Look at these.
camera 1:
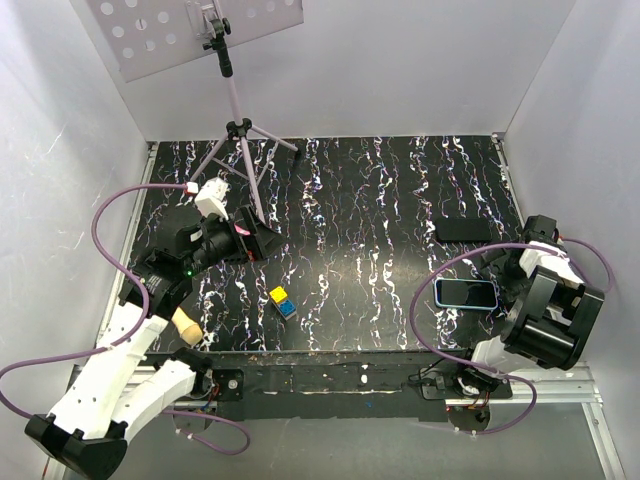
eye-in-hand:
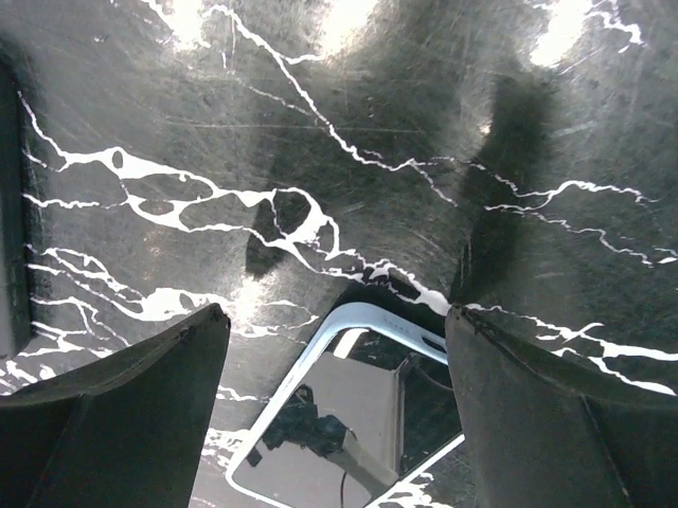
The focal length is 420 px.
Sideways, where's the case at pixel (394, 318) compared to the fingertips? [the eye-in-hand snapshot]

Right 2.1 centimeters.

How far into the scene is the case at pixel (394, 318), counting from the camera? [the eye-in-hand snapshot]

14.8 centimeters.

